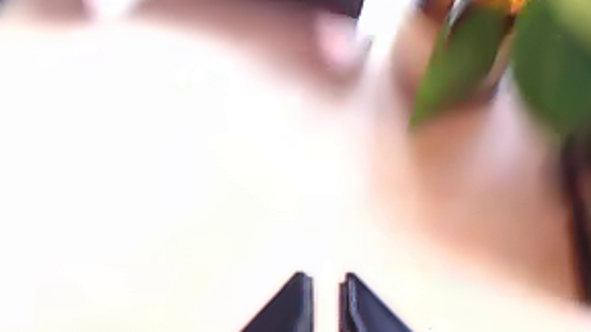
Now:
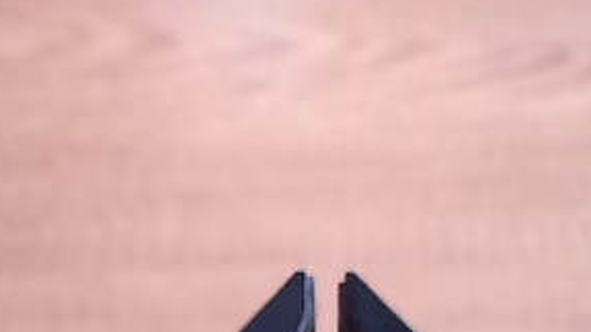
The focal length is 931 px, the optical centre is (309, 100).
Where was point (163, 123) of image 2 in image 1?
out of view
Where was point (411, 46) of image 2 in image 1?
out of view
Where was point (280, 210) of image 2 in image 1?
out of view
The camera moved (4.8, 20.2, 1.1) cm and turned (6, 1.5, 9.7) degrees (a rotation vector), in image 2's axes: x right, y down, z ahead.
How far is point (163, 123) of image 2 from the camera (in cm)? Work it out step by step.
Match in image 1: out of view, so can't triangulate
Depth by eye ~ 28.3 cm
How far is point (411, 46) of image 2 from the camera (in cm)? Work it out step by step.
Match in image 1: out of view, so can't triangulate
Depth by eye ~ 31.4 cm
